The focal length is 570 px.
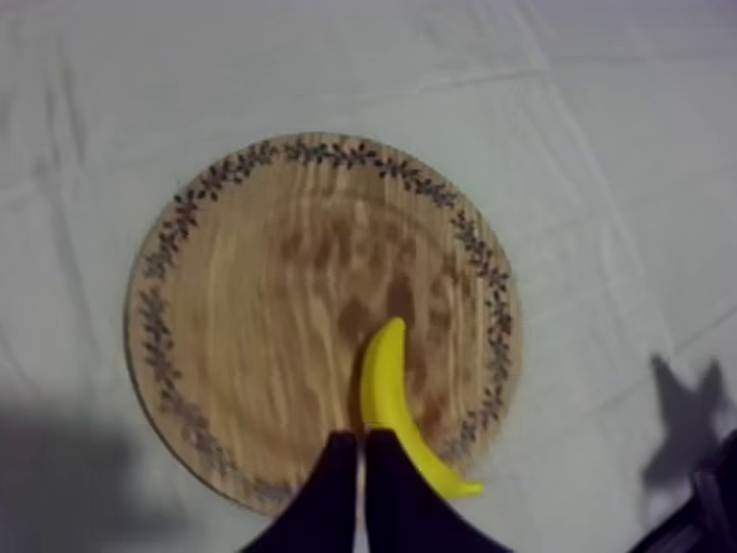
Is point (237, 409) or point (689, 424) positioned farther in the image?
point (689, 424)

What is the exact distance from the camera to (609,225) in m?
0.571

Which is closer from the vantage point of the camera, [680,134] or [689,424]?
[689,424]

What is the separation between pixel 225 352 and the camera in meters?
0.432

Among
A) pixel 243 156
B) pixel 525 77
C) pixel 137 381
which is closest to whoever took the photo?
pixel 137 381

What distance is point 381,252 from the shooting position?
1.613 ft

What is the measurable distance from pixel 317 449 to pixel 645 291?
379 millimetres

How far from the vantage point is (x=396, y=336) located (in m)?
0.467

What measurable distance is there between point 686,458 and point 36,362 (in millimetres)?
629

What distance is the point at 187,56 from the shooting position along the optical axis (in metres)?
0.497

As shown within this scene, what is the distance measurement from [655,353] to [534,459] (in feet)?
0.606

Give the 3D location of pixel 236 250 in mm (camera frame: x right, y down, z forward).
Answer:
(-107, -21, 455)

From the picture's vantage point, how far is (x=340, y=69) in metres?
0.541

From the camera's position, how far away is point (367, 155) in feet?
1.674

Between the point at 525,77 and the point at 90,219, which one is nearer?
the point at 90,219

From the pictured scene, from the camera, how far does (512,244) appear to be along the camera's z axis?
1.762 ft

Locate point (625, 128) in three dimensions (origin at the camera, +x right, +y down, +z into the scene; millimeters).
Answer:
(311, -178, 621)

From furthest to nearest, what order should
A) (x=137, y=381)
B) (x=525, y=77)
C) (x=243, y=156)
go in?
(x=525, y=77)
(x=243, y=156)
(x=137, y=381)

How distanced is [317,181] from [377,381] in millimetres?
179

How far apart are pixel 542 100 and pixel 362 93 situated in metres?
0.215

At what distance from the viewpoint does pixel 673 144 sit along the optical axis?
24.93 inches

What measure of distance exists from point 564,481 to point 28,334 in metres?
0.480

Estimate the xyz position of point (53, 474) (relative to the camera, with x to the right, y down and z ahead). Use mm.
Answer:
(-243, 154, 374)
